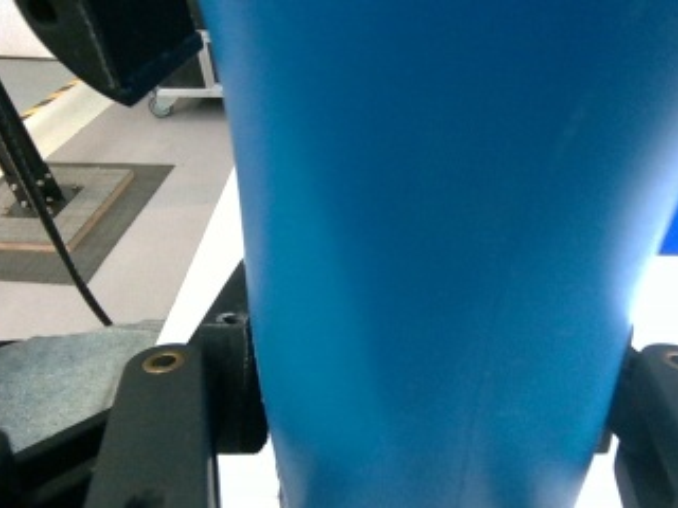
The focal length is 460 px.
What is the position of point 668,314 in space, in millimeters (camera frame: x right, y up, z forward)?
(153, -28, 209)

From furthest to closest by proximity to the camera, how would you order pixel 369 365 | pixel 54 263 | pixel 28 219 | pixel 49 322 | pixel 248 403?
pixel 28 219
pixel 54 263
pixel 49 322
pixel 248 403
pixel 369 365

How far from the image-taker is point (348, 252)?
0.05 m

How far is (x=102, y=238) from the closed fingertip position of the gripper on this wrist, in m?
1.54

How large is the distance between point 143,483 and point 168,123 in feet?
7.44

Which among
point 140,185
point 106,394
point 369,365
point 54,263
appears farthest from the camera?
point 140,185

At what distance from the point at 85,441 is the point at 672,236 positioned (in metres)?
0.27

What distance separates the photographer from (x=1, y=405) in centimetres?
28.4

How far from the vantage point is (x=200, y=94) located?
209.5 centimetres

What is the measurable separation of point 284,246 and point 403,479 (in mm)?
37

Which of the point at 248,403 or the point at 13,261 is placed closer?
the point at 248,403

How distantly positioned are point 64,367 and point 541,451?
0.33 meters

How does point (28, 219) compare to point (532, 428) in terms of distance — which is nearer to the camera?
point (532, 428)

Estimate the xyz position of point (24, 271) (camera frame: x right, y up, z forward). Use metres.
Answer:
(-0.924, -0.053, 1.369)

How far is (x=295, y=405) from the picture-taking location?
6.4cm

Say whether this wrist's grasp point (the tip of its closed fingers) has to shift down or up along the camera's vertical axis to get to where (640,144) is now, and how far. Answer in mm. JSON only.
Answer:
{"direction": "up", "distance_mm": 16}

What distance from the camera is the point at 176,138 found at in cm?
198.3

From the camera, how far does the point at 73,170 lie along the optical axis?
1.77 metres

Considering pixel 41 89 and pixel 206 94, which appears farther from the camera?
pixel 41 89

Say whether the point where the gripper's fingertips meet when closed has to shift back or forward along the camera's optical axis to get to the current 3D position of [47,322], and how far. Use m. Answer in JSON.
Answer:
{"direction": "forward", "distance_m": 1.096}

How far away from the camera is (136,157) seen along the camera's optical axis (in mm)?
1866

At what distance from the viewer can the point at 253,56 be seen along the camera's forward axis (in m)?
0.04

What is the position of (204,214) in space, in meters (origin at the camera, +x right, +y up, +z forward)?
(-0.444, 0.130, 1.535)

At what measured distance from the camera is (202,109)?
7.228 feet

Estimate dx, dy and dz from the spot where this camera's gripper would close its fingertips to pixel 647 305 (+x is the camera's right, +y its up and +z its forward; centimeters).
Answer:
(13.5, -1.8, 10.2)

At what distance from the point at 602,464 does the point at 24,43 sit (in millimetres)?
3909

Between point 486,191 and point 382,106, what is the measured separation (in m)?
0.01
